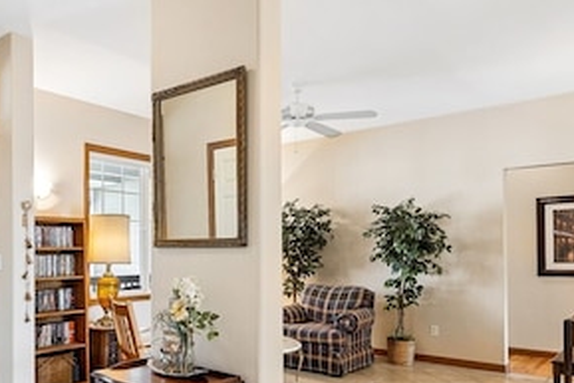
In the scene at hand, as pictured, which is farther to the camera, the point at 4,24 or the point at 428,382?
the point at 428,382

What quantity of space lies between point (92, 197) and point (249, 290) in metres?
3.58

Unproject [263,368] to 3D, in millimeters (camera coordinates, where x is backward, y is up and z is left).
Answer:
(-2122, -715, 105)

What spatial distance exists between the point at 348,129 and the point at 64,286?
392cm

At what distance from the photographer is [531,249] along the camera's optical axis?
23.7 ft

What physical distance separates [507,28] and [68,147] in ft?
12.1

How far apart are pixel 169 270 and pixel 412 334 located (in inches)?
180

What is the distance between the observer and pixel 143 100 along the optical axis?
5.27m

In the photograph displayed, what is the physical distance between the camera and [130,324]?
3799 mm

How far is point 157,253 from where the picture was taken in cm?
255

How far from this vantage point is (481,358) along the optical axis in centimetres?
607

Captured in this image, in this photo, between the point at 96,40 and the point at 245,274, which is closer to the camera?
the point at 245,274

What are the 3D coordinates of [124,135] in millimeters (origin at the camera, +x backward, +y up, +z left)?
(-5647, 602, 1782)

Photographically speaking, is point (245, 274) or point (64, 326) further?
point (64, 326)

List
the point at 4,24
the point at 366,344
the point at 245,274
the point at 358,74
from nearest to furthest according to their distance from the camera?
the point at 245,274
the point at 4,24
the point at 358,74
the point at 366,344

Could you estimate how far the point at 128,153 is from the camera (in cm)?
564

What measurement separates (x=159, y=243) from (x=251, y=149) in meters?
0.68

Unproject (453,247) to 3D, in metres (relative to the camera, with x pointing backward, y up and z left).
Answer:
(-6.32, -0.64, -1.71)

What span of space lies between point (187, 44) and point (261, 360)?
1.44 m

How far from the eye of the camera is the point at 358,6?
3.66m

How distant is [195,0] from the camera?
2492 mm

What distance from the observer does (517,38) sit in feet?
14.5

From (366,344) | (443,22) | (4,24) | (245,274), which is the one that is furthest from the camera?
(366,344)
